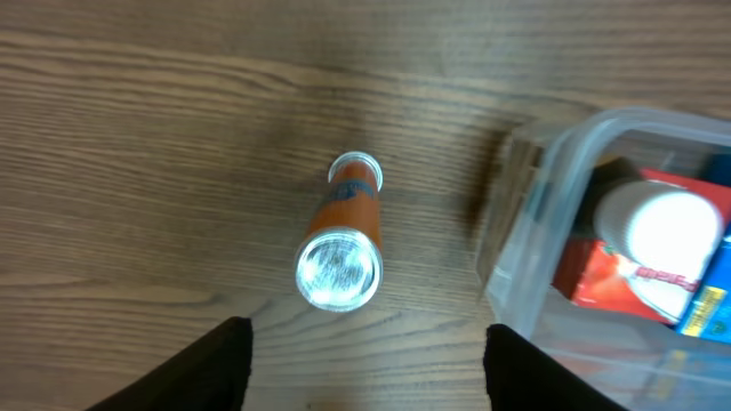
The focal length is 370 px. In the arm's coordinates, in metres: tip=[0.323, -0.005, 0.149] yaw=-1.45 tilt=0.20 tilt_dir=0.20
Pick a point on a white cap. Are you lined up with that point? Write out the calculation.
White cap: at (658, 222)
Where the gripper would land: (364, 305)
Error right in the image ≈ 0.100 m
Error up in the image ≈ 0.020 m
Image right, in the arm's axes = (cos(yaw), sin(yaw)) = (cos(-1.45), sin(-1.45)) = (0.121, -0.993)
Image up, in the arm's axes = (-sin(yaw), cos(yaw)) = (0.993, 0.121)
Move = error right · image right + error up · image up = 0.100 · (0.121, -0.993) + 0.020 · (0.993, 0.121) = (0.032, -0.097) m
Target = tip + move = (0.323, -0.005) + (0.032, -0.097) = (0.355, -0.102) m
Length of the move = √(0.032² + (-0.097)²) = 0.102 m
Lined up (within 0.02 m)? 0.102 ≥ 0.02, so no
